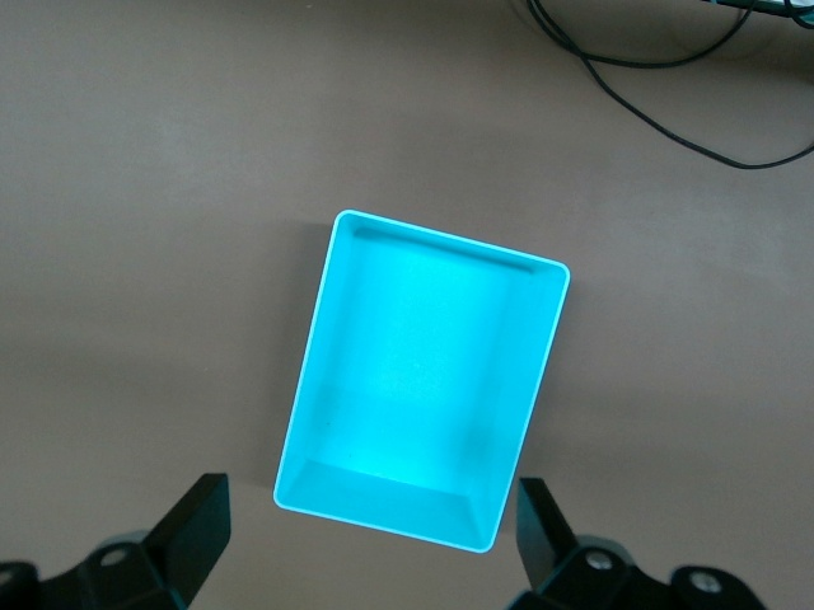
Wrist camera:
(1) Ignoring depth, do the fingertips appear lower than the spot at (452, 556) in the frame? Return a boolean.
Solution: false
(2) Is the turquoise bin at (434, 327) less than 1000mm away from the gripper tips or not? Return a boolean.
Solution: true
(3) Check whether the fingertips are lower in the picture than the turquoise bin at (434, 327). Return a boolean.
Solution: true
